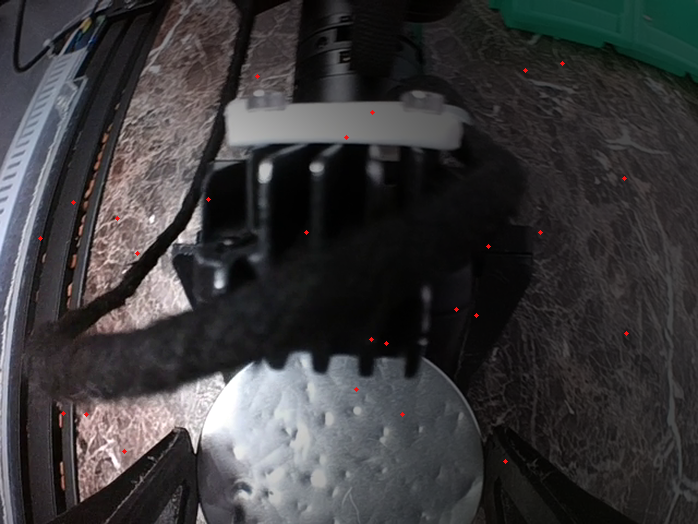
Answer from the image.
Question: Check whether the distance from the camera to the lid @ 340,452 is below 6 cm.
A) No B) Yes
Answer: A)

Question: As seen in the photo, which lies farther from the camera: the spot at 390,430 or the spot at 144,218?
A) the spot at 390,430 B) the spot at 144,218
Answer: B)

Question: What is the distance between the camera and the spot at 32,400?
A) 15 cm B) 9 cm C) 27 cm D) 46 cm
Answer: A)

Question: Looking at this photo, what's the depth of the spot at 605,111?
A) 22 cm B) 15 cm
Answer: A)

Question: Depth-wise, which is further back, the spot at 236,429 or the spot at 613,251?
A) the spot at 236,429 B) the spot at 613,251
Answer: B)

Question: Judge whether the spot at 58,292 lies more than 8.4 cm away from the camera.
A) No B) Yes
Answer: B)

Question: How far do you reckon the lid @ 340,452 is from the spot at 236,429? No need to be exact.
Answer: 3 cm

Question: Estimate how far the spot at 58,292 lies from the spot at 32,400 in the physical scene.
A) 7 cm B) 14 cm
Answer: A)

